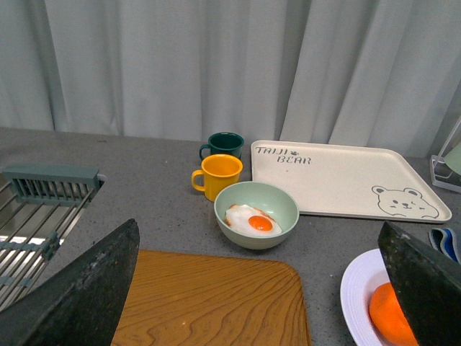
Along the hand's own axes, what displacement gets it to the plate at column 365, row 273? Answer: 6.8 inches to the right, 9.4 inches down and 7.5 inches forward
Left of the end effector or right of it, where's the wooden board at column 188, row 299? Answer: left
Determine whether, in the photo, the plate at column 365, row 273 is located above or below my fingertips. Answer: below
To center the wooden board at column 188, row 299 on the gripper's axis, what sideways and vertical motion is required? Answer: 2.4 inches to the left and 9.6 inches down
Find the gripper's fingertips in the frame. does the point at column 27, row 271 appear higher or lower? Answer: lower
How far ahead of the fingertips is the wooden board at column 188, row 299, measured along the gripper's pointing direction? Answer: 6.1 inches
